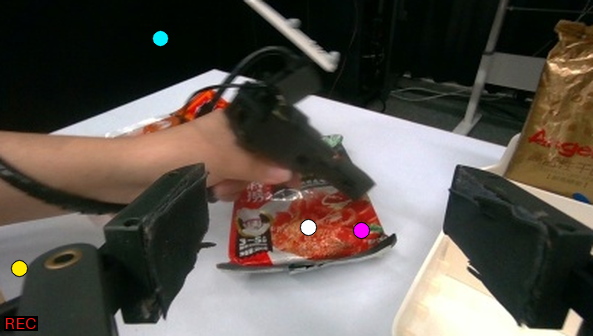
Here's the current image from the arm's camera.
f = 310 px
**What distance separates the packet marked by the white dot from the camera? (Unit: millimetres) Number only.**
282

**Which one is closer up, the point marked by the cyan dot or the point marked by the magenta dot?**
point marked by the magenta dot

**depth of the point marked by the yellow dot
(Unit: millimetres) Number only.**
302

